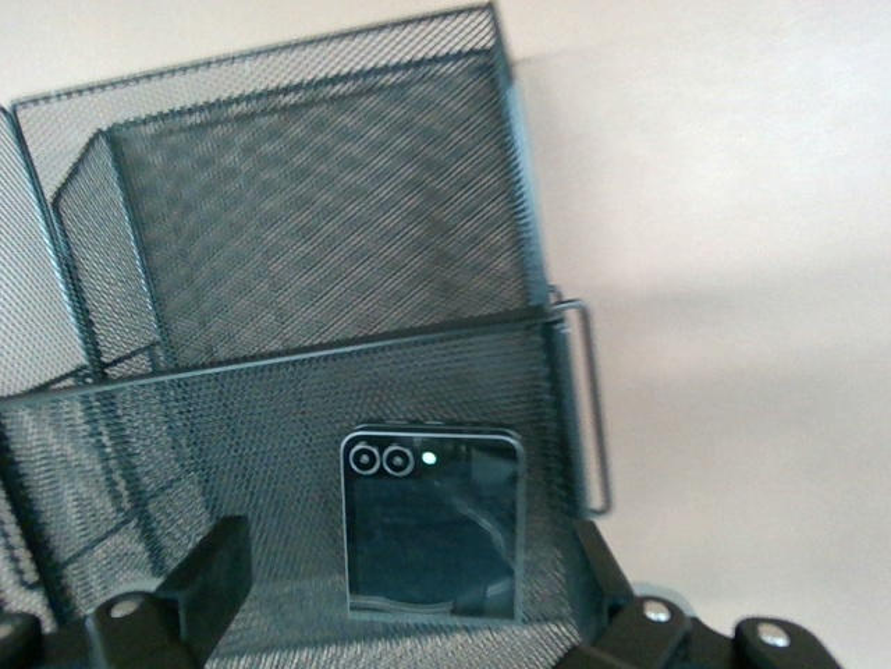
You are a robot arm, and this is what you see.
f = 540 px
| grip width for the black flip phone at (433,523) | 0.073 m |
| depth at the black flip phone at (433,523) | 0.215 m |
